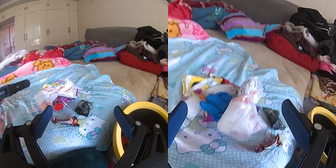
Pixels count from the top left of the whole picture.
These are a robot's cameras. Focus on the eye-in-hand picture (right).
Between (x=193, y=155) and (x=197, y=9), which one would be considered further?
(x=197, y=9)

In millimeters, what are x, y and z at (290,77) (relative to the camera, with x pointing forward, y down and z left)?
(604, -31, -211)

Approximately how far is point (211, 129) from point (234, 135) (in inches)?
2.79

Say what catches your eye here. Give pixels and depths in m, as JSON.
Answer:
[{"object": "crumpled white plastic bag", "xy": [242, 118], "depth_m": 0.165}, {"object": "blue scrap", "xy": [217, 103], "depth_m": 0.201}]

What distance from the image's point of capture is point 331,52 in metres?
0.81

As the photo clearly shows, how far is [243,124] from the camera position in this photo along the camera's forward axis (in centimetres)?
16.2

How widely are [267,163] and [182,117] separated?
193mm

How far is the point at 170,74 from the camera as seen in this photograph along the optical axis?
25.8 cm

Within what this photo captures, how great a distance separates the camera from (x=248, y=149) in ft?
0.67

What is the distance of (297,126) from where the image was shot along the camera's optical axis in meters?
0.09

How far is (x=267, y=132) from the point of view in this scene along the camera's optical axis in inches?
10.13

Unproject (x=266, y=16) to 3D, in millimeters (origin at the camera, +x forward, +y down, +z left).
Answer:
(1426, -936, -232)

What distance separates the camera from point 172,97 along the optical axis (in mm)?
213

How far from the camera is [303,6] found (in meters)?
1.33

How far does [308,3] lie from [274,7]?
0.56 metres

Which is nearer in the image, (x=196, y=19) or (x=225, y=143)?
(x=225, y=143)

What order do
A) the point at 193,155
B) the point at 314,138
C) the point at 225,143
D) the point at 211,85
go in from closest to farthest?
the point at 314,138, the point at 193,155, the point at 225,143, the point at 211,85

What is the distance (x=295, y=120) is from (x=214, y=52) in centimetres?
44.3
